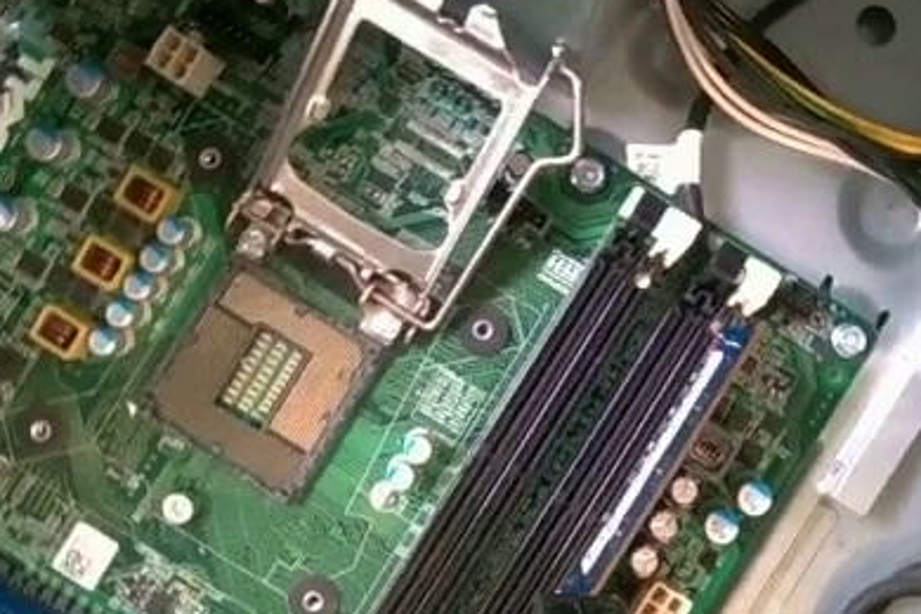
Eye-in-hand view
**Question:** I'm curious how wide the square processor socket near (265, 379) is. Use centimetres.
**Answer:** 4.0 centimeters

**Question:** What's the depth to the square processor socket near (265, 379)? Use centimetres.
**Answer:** 21.6 centimeters

